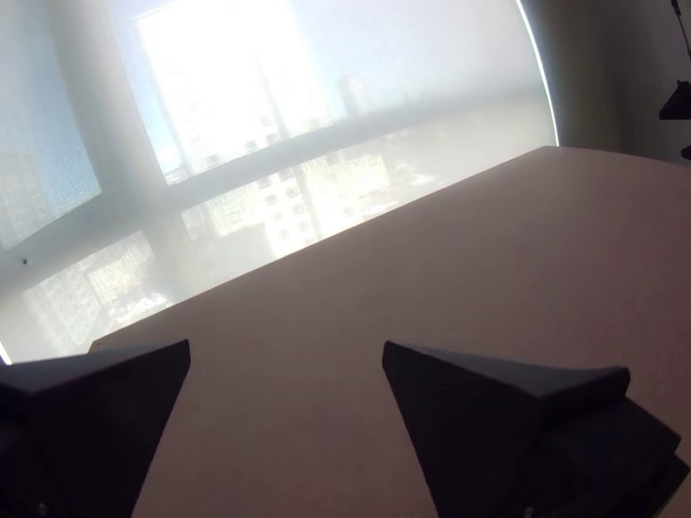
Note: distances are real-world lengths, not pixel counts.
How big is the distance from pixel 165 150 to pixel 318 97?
327 mm

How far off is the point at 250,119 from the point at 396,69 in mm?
370

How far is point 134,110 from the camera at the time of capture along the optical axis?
1.585ft

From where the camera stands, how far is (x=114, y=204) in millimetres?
519

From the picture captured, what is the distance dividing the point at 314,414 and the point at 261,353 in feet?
0.330

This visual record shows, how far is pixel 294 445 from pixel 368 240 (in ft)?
1.065

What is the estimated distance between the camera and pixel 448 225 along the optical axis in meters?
0.447

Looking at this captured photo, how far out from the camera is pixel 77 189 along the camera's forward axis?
0.473 metres

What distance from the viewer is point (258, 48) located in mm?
548

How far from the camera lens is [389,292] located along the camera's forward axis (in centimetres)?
34.2

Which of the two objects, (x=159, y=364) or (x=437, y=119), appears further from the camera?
(x=437, y=119)

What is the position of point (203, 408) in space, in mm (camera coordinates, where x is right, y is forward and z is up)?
(-116, 242, -128)

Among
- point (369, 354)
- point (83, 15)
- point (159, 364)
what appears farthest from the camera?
point (83, 15)

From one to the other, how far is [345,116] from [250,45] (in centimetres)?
25.0

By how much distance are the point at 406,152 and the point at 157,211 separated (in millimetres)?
571

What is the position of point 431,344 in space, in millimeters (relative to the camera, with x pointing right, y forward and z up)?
(71, 256, -68)

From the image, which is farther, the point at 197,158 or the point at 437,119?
the point at 437,119

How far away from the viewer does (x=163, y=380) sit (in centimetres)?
7.9

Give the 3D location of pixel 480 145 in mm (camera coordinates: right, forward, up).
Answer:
(397, 858, 320)

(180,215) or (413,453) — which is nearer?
(413,453)

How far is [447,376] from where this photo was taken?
0.074m

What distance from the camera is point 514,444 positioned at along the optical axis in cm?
5.0

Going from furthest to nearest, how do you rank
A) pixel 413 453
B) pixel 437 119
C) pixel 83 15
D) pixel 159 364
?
pixel 437 119 → pixel 83 15 → pixel 413 453 → pixel 159 364
